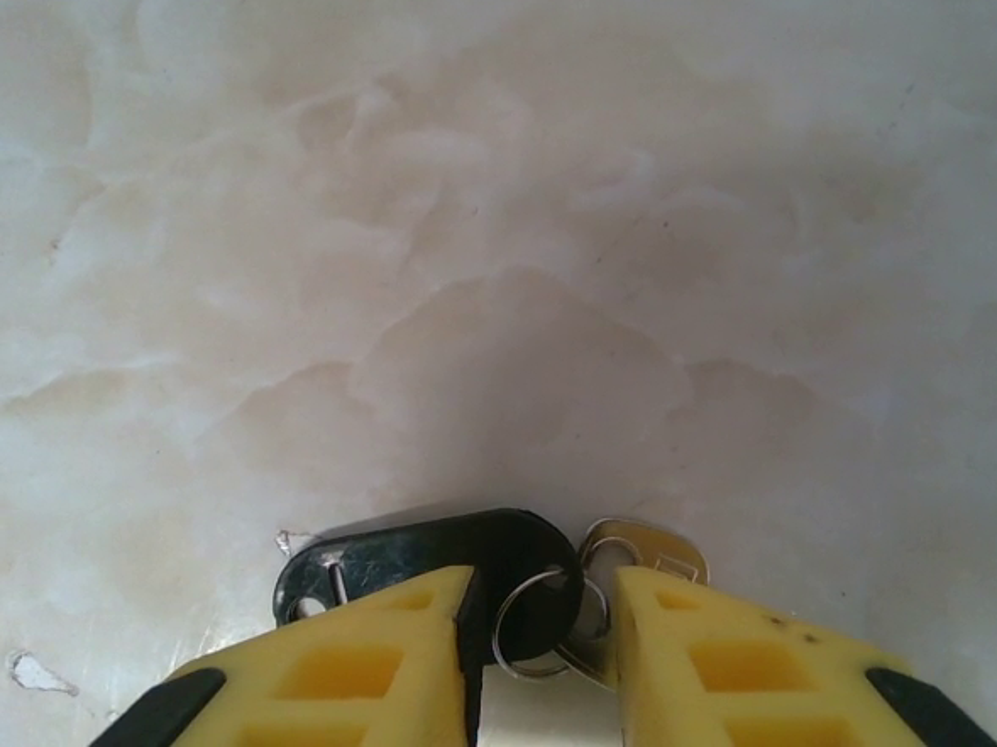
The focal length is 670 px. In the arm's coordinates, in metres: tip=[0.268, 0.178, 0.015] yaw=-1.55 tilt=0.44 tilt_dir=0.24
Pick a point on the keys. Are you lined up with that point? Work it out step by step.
Keys: pixel (425, 549)
Going straight down, the gripper lands at: (549, 587)
Error right in the image ~ -0.019 m
Error up in the image ~ 0.005 m
Image right, in the arm's axes = (cos(yaw), sin(yaw)) = (cos(-1.55), sin(-1.55)) = (0.021, -1.000)
Image up, in the arm's axes = (-sin(yaw), cos(yaw)) = (1.000, 0.021)
Move = error right * image right + error up * image up = -0.019 * (0.021, -1.000) + 0.005 * (1.000, 0.021) = (0.005, 0.019) m
Target = tip + move = (0.268, 0.178) + (0.005, 0.019) = (0.273, 0.197) m
Length of the move = sqrt(0.005**2 + 0.019**2) = 0.01965 m
Lined up (within 0.02 m)? 0.01965 < 0.02, so yes
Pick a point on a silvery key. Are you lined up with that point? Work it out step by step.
Silvery key: pixel (655, 546)
Going straight down, the gripper lands at: (549, 587)
Error right in the image ~ 0.016 m
Error up in the image ~ 0.006 m
Image right, in the arm's axes = (cos(yaw), sin(yaw)) = (cos(-1.55), sin(-1.55)) = (0.021, -1.000)
Image up, in the arm's axes = (-sin(yaw), cos(yaw)) = (1.000, 0.021)
Move = error right * image right + error up * image up = 0.016 * (0.021, -1.000) + 0.006 * (1.000, 0.021) = (0.006, -0.016) m
Target = tip + move = (0.268, 0.178) + (0.006, -0.016) = (0.274, 0.162) m
Length of the move = sqrt(0.006**2 + (-0.016)**2) = 0.017 m
Lined up (within 0.02 m)? 0.017 < 0.02, so yes
